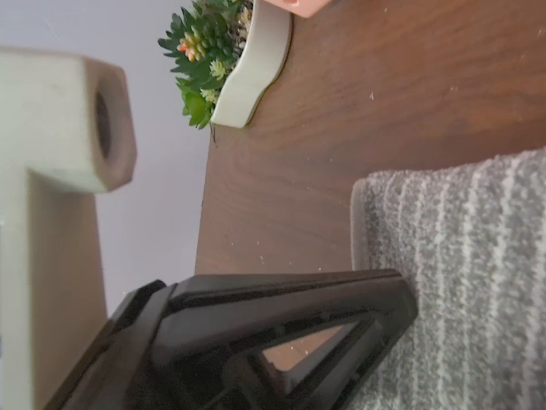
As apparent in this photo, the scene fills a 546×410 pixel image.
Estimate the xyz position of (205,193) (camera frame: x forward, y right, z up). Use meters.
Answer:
(0.646, -0.092, 0.013)

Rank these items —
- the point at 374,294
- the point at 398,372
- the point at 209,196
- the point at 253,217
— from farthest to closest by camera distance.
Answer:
1. the point at 209,196
2. the point at 253,217
3. the point at 398,372
4. the point at 374,294

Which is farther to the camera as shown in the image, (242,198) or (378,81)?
(242,198)

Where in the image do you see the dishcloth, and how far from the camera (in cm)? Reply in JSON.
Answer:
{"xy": [528, 291], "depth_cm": 9.2}

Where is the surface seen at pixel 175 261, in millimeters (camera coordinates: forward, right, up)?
(700, -150, -90)

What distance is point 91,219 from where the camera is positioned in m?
0.14

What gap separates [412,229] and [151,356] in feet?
0.30

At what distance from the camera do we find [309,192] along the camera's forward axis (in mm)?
299

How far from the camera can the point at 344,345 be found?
13.4 centimetres

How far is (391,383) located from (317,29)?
260 mm

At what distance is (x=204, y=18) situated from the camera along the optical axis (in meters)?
0.40

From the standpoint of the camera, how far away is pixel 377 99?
227 millimetres

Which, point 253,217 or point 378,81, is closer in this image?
point 378,81

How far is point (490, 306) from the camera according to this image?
10.4 cm

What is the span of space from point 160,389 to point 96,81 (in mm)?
75

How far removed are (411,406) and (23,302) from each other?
12.5cm

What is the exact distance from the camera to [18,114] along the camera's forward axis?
4.36 inches

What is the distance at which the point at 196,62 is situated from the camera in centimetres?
41.0
